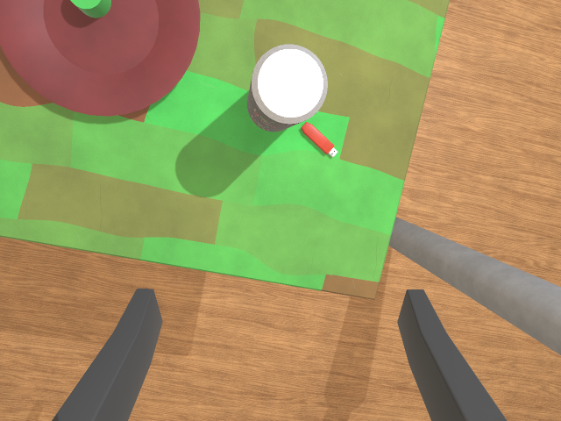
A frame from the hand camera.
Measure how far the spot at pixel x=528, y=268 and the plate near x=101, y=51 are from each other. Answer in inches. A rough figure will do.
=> 59 in
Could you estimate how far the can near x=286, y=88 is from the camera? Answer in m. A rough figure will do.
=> 0.27 m
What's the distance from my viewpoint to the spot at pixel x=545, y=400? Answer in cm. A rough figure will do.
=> 150 cm
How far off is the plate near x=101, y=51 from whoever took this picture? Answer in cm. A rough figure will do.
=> 38 cm
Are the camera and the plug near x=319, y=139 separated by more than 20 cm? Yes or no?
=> Yes
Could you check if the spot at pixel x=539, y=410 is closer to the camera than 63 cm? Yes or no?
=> No
